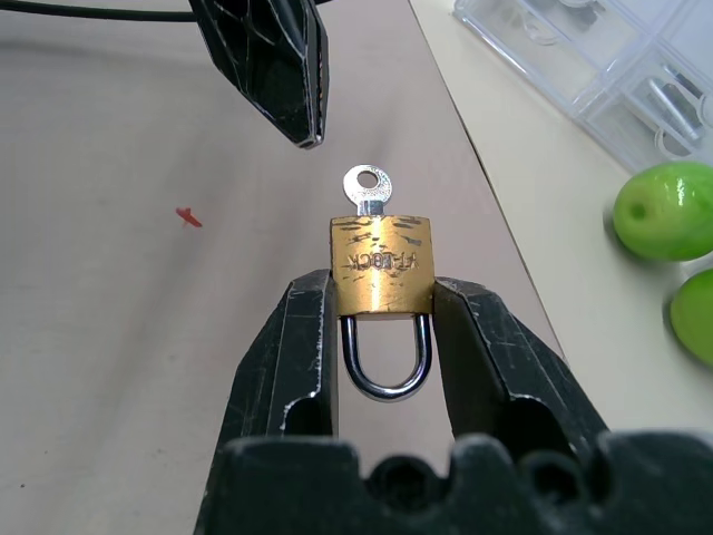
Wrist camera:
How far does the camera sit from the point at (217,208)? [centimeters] It's about 24.3 cm away.
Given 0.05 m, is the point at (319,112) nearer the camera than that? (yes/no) No
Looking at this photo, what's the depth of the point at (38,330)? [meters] It's roughly 0.190 m from the lens.
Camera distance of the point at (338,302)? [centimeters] The point at (338,302) sits about 10.4 cm away.
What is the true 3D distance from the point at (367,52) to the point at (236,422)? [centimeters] About 34.5 cm.
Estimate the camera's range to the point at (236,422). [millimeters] Looks like 62 mm.
